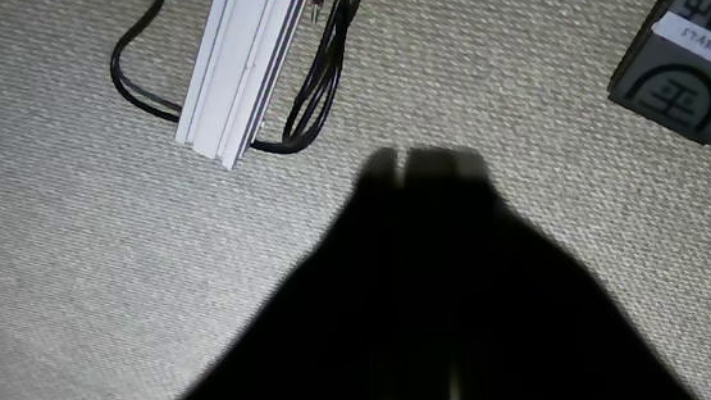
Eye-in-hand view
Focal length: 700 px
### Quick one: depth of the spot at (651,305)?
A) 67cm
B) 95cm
A) 67cm

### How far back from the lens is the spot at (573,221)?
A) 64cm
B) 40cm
A) 64cm

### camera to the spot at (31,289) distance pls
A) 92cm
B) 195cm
A) 92cm

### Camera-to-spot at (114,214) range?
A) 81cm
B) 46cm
A) 81cm

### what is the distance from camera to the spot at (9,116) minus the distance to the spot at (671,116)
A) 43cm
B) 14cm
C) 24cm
C) 24cm

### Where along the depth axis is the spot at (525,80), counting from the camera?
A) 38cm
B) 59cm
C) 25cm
B) 59cm

